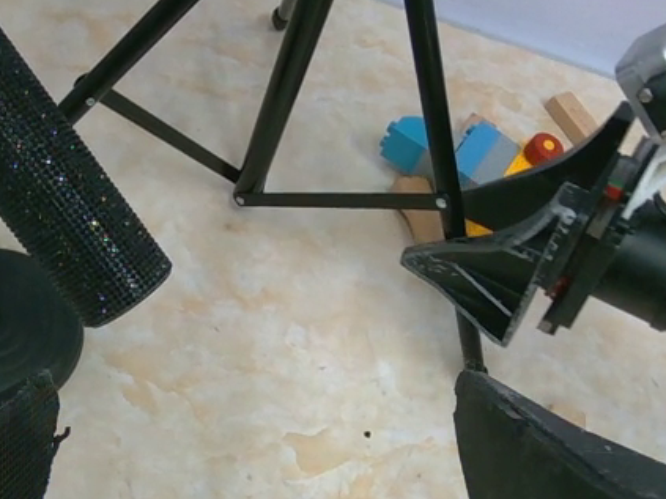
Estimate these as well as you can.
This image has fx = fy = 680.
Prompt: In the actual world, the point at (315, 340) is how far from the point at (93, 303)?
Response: 25.5 cm

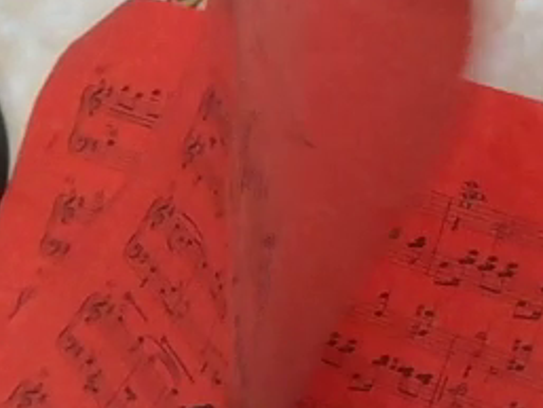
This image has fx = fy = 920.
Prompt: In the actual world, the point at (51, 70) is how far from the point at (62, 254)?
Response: 6.2 cm

